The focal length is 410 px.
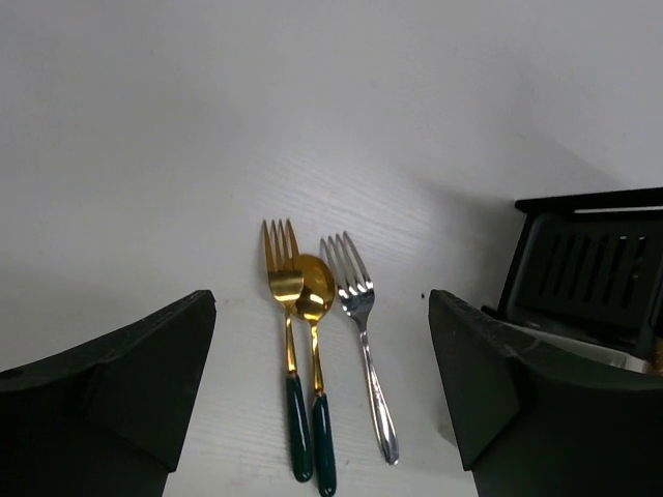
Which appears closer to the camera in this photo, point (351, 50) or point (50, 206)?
point (50, 206)

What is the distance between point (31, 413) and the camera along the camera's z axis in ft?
0.203

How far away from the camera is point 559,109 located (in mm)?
374

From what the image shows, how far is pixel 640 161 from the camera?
418mm

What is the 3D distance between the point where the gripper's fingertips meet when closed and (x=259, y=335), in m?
0.147

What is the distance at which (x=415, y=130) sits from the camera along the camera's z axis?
32.0cm

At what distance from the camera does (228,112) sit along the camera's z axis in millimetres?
268

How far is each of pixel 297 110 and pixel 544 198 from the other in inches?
8.45

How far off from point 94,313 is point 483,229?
0.981 feet

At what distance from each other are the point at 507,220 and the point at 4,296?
1.210ft

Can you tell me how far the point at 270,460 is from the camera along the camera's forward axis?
0.290m

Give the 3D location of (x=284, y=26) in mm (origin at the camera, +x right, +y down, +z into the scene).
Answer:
(-35, -158, 279)

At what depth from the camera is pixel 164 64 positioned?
25.3 cm

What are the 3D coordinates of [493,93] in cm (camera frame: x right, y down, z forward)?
(13.7, -13.8, 34.5)

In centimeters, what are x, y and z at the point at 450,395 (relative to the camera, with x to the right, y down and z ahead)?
(3.6, 4.4, 12.5)

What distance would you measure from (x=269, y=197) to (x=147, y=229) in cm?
8.1

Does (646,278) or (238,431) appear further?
(238,431)

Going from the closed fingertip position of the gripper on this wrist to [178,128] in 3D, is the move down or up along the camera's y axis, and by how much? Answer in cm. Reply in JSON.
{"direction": "up", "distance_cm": 9.7}

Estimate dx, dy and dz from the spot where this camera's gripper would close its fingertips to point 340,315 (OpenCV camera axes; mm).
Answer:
(10, 29, 155)

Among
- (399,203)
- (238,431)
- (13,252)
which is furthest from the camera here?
(399,203)

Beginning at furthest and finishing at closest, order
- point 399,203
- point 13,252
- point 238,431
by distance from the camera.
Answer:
1. point 399,203
2. point 238,431
3. point 13,252

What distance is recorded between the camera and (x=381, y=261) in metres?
0.315

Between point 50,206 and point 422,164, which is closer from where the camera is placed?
point 50,206

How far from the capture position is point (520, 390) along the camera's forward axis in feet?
0.252

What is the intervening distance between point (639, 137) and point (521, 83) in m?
0.164

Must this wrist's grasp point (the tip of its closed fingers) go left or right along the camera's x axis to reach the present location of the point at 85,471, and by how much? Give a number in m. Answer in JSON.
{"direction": "left", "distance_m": 0.041}

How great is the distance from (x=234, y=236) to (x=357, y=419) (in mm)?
170
